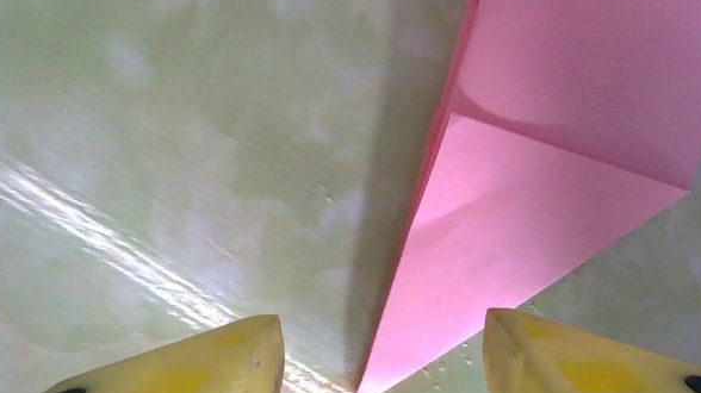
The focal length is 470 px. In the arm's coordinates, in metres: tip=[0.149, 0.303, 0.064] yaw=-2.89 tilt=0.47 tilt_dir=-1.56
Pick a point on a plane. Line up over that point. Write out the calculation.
Plane: pixel (587, 69)
Where the gripper would land: (362, 271)
Error right in the image ≈ 0.078 m
Error up in the image ≈ 0.064 m
Image right, in the arm's axes = (cos(yaw), sin(yaw)) = (cos(-2.89), sin(-2.89)) = (-0.969, -0.249)
Image up, in the arm's axes = (-sin(yaw), cos(yaw)) = (0.249, -0.969)
Move = error right × image right + error up × image up = 0.078 × (-0.969, -0.249) + 0.064 × (0.249, -0.969) = (-0.060, -0.081) m
Target = tip + move = (0.149, 0.303) + (-0.060, -0.081) = (0.089, 0.222) m
Length of the move = √((-0.060)² + (-0.081)²) = 0.101 m
Lined up to begin with (within 0.02 m)? 0.101 ≥ 0.02, so no
